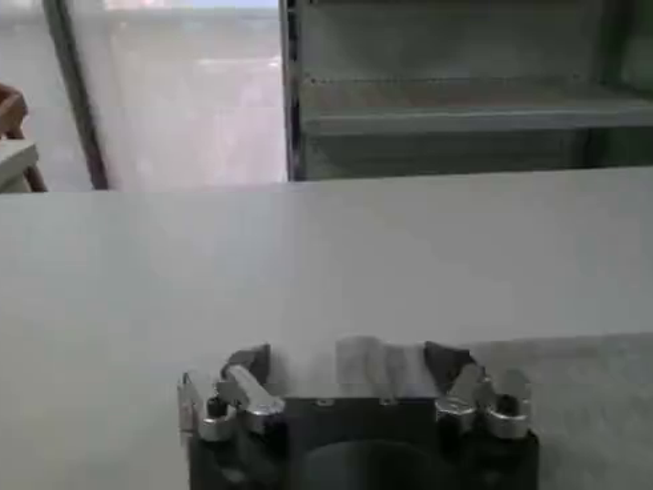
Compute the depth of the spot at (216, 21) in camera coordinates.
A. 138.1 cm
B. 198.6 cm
A.
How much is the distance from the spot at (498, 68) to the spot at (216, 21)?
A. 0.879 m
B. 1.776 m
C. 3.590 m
A.
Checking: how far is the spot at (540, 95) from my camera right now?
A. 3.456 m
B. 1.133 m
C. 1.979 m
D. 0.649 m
B.
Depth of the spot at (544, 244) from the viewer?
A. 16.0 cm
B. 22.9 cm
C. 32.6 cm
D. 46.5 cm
C.
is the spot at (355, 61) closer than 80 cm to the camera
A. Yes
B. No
B.
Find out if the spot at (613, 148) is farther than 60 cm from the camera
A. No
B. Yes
B.
